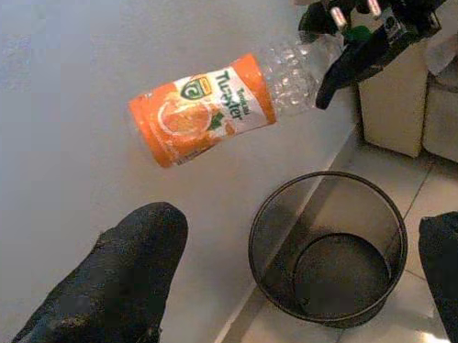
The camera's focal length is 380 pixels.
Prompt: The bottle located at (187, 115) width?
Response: 4.8 cm

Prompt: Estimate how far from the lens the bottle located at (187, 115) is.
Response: 26.1 cm

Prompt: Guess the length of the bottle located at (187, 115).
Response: 15.2 cm

